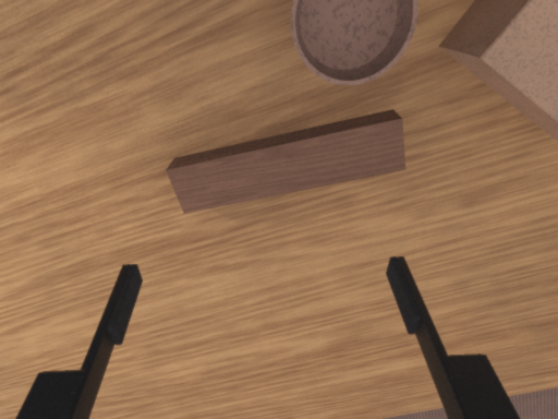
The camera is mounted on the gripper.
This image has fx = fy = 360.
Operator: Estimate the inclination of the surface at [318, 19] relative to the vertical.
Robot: 90 degrees
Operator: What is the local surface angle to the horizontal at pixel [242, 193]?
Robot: 0 degrees
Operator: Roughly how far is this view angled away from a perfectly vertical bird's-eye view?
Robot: 30 degrees
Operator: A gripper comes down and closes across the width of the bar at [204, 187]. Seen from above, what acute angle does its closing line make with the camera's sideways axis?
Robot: 74 degrees
